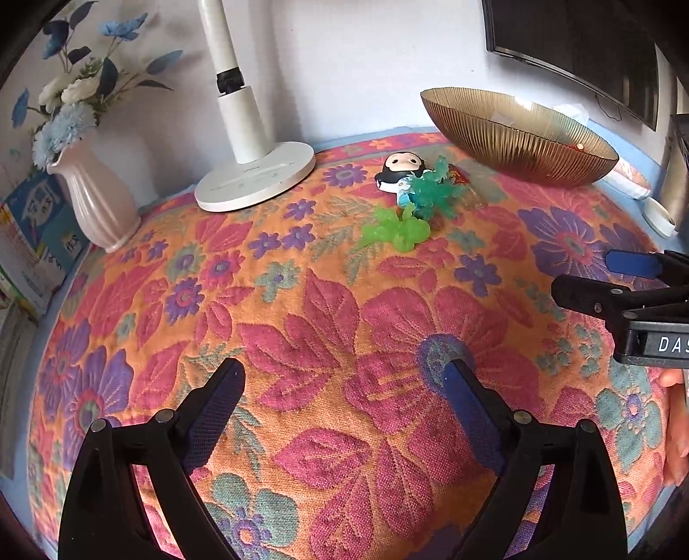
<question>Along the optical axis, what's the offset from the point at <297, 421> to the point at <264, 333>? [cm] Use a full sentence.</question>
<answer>The camera's distance to the point at <264, 333> is greater than its distance to the point at <297, 421> by 3.7 cm.</answer>
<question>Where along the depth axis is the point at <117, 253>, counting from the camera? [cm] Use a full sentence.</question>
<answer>The camera is separated from the point at <117, 253> by 24.9 cm.</answer>
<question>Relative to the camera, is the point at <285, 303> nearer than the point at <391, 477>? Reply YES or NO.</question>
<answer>NO</answer>
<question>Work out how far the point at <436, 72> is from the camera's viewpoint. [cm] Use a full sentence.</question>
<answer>The point at <436, 72> has a depth from the camera of 31.2 cm.</answer>
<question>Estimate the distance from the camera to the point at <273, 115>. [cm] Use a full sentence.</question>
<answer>The distance between the lens and the point at <273, 115> is 33.4 cm.</answer>
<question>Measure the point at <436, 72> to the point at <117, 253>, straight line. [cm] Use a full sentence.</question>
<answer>Between the point at <436, 72> and the point at <117, 253>, the distance is 55.2 cm.</answer>
